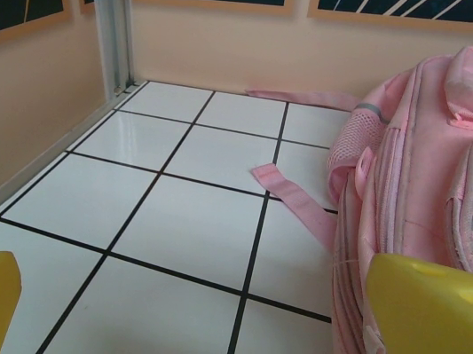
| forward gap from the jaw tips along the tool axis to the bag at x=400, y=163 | 11.9 cm. |
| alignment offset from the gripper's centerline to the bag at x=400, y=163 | Right by 13.0 cm; down by 3.5 cm. |
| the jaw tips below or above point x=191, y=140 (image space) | Below. |
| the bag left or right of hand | Right. |
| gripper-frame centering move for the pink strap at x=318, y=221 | Right by 10.2 cm; down by 10.7 cm. |
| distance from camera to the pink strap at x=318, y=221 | 27.8 cm. |
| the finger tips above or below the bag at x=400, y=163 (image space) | Below. |
